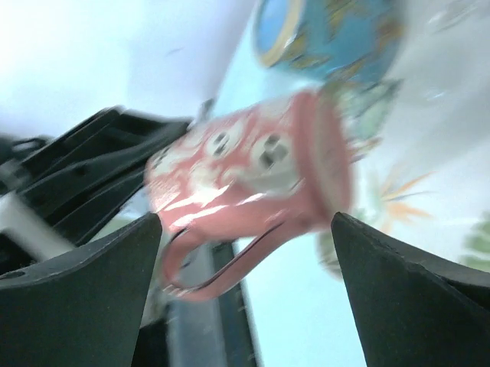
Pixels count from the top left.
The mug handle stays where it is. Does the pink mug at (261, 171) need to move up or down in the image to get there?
Down.

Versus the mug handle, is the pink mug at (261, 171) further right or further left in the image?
Right.

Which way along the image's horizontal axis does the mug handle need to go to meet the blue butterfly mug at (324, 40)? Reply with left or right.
Right.

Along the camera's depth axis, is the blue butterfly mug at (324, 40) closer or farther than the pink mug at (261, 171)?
Farther.

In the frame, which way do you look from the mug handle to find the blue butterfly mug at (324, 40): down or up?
Up.

